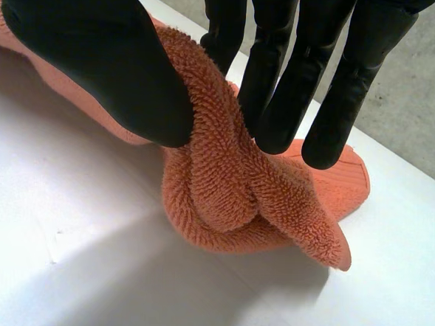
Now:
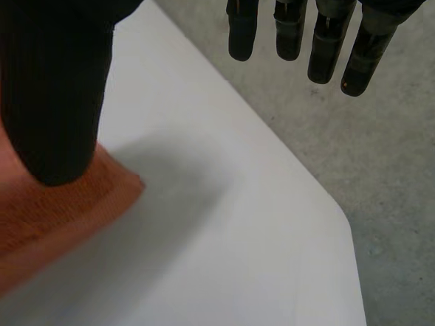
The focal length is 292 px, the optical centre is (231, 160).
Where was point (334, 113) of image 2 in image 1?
out of view
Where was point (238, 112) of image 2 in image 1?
[412, 176]
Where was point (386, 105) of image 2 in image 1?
out of view
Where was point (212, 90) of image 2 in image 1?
[383, 162]
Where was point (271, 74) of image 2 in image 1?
[433, 135]
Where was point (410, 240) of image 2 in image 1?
out of view
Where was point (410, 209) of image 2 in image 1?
out of view
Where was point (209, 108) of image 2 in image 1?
[391, 180]
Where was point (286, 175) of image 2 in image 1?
out of view
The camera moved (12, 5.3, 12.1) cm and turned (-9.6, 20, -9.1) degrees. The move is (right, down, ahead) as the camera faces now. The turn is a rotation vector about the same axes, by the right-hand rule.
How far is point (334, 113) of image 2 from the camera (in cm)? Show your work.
Same point in image 1: out of view, so can't triangulate
Depth by eye ≈ 53.1 cm
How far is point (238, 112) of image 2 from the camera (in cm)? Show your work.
Same point in image 1: (412, 176)
Lens distortion: small
With the camera's turn undone = (412, 176) rotated by (9.6, -20, 9.1) degrees = (292, 145)
Disparity in x = 292 - 238 = 54 px
Pixels from centre = 292 - 231 = 61 px
Depth = (focal length × move right - pixels from centre × move ahead) / disparity = (292 × 12 - 61 × 12.1) / 54 = (3504 - 738.1) / 54 = 2765.9 / 54 = 51.2 cm
